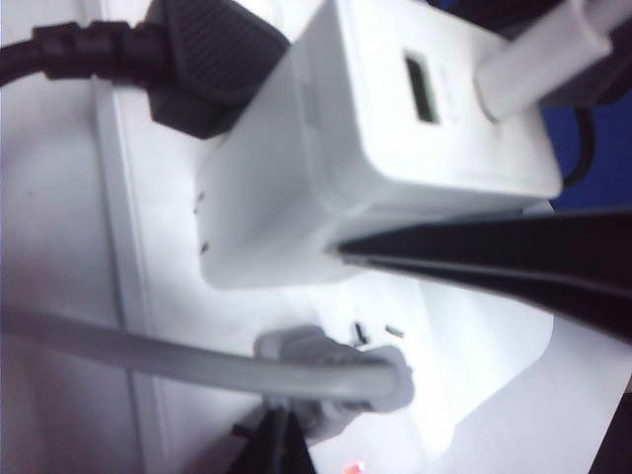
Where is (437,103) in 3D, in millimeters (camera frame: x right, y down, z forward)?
(17, -21, 69)

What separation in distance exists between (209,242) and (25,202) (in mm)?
56

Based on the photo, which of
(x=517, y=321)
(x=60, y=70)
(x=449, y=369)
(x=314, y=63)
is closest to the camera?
(x=314, y=63)

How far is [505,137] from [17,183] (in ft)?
0.403

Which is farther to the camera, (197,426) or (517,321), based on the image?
(517,321)

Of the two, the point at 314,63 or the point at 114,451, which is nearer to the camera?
the point at 314,63

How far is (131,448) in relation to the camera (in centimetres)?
11.4

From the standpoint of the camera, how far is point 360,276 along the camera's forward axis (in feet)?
0.468

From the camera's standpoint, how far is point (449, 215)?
79 mm

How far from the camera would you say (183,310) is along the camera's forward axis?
0.107 metres

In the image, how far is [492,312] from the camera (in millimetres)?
220

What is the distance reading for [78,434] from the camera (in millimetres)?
109

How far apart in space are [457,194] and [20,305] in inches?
4.26

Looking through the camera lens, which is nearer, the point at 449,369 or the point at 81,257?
the point at 81,257

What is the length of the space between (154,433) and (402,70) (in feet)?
0.279

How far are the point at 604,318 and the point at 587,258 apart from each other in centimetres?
1.3

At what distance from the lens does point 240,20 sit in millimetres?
113

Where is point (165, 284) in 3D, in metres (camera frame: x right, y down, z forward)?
(-0.037, 0.011, 0.106)

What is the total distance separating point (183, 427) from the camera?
9.5cm

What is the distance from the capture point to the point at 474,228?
7.6 centimetres

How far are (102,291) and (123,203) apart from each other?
0.101 ft

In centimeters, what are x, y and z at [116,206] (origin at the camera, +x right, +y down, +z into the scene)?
(-5.1, -0.8, 10.9)

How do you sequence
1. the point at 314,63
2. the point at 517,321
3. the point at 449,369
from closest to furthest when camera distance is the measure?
the point at 314,63 → the point at 449,369 → the point at 517,321
